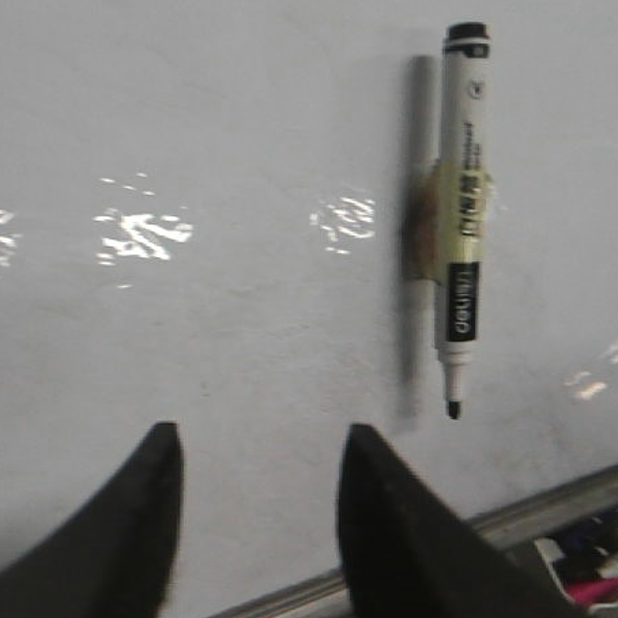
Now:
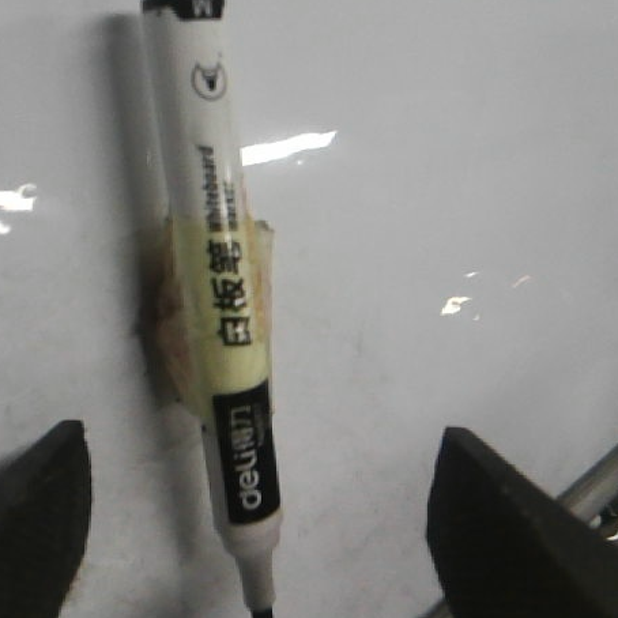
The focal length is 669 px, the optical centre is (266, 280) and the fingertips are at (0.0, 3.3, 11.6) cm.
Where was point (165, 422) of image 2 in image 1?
[407, 291]
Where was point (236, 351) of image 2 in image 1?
[467, 239]
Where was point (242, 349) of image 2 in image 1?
[471, 238]
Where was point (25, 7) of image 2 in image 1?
[378, 48]
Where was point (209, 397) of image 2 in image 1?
[446, 263]
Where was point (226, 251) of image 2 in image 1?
[470, 181]
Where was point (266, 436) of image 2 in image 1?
[476, 294]
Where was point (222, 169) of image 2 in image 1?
[475, 136]
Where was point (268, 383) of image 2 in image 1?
[481, 266]
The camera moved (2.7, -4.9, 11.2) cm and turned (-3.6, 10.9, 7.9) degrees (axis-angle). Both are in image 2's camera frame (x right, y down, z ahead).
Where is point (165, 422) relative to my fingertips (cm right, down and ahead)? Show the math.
Same point in image 1: (407, 291)
Lens distortion: small
Without the rotation = (407, 291) rotated by (3.6, -10.9, -7.9) degrees = (275, 239)
Shift in y = 239 - 422 = -183 px
Pixels from centre = 239 - 280 = -41 px
Depth = (focal length * move down - pixels from centre * move ahead) / shift = (669 * (-4.9) - (-41) * 11.2) / (-183) = (-3278.1 - (-459.2)) / (-183) = -2818.9 / (-183) = 15.4 cm
Right of the camera = (x - centre x) * depth / focal length = (165 - 266) * 15.4 / 669 = -2.3 cm
Down from the camera = (y - centre y) * depth / focal length = (422 - 280) * 15.4 / 669 = 3.3 cm
Offset = (right, down, depth) - fingertips = (-2.3, 3.3, 15.4) - (0.0, 3.3, 11.6) = (-2.3, 0.0, 3.8) cm
Between the fingers? no
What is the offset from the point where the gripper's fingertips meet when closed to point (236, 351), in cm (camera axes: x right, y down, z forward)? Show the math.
Same point in image 1: (467, 239)
Lens distortion: small
Without the rotation = (467, 239) rotated by (3.6, -10.9, -7.9) degrees = (325, 181)
Shift in y = 181 - 351 = -170 px
Pixels from centre = 181 - 280 = -99 px
Depth = (focal length * move down - pixels from centre * move ahead) / shift = (669 * (-4.9) - (-99) * 11.2) / (-170) = (-3278.1 - (-1108.8)) / (-170) = -2169.3 / (-170) = 12.8 cm
Right of the camera = (x - centre x) * depth / focal length = (236 - 266) * 12.8 / 669 = -0.6 cm
Down from the camera = (y - centre y) * depth / focal length = (351 - 280) * 12.8 / 669 = 1.4 cm
Offset = (right, down, depth) - fingertips = (-0.6, 1.4, 12.8) - (0.0, 3.3, 11.6) = (-0.6, -1.9, 1.2) cm
Between the fingers? no
